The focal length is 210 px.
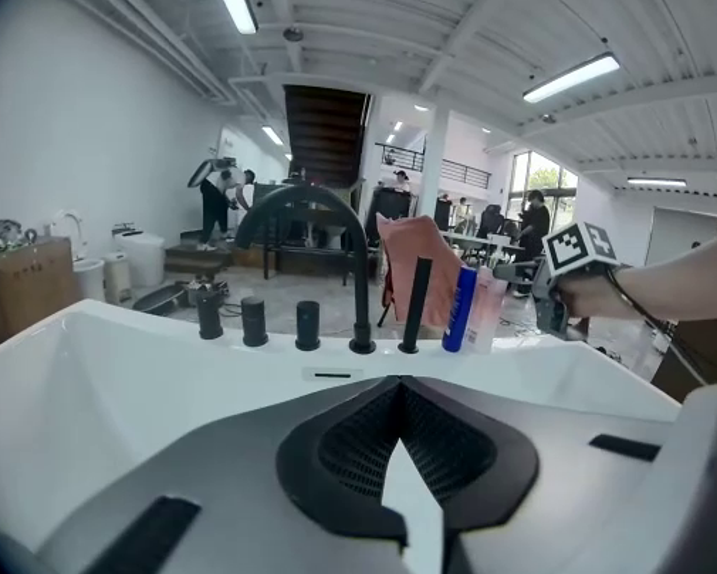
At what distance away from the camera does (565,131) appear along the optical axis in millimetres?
2012

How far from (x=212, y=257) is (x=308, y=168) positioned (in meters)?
2.47

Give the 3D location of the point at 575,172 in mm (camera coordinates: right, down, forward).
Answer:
(4573, -2419, 2766)

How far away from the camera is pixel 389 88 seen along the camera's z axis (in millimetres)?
2275

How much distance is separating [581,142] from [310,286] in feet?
16.99

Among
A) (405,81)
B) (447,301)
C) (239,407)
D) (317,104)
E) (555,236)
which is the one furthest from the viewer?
(317,104)

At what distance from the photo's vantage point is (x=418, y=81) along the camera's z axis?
221.6 centimetres

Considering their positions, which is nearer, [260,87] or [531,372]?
[531,372]

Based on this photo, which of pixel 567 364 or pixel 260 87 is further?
pixel 260 87

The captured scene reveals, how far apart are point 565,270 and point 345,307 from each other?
76.08 inches

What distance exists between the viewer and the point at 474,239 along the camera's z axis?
292.6cm

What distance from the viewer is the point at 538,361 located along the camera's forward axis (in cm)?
42.2

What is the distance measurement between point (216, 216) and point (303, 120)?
2.21 metres

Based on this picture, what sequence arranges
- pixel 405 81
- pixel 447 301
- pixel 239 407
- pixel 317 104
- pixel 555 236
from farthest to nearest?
pixel 317 104
pixel 405 81
pixel 447 301
pixel 239 407
pixel 555 236

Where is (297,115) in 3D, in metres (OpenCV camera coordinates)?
(-1.186, -2.942, 3.105)

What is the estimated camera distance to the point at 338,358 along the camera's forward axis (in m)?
0.41

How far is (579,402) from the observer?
11.93 inches

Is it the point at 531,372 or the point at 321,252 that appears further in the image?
the point at 321,252

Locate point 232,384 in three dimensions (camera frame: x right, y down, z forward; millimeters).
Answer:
(-235, 179, 365)

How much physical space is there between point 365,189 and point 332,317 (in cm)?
211.2

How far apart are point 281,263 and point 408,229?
236.3 cm

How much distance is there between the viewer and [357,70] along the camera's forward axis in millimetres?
2153

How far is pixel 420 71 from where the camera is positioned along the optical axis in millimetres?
2011
